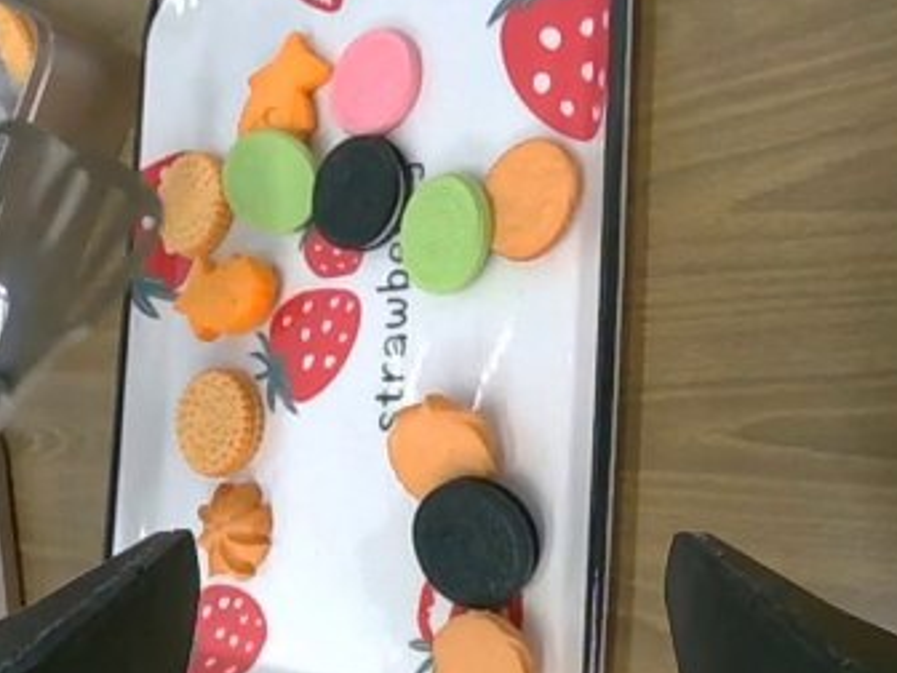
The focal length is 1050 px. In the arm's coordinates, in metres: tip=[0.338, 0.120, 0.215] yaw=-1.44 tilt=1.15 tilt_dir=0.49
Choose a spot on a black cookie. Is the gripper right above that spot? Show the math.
Black cookie: pixel (476, 538)
Going straight down, the gripper lands at: (851, 517)
Offset right in the image ≈ -0.118 m
Offset up in the image ≈ -0.006 m
Image right, in the arm's axes = (cos(yaw), sin(yaw)) = (cos(-1.44), sin(-1.44)) = (0.130, -0.991)
Image up, in the arm's axes = (-sin(yaw), cos(yaw)) = (0.991, 0.130)
Move = offset right × image right + offset up × image up = -0.118 × (0.130, -0.991) + (-0.006) × (0.991, 0.130) = (-0.021, 0.116) m
Target = tip + move = (0.338, 0.120) + (-0.021, 0.116) = (0.317, 0.236) m
Distance to move = √((-0.021)² + 0.116²) = 0.118 m
Lined up (within 0.02 m)? 0.118 ≥ 0.02, so no
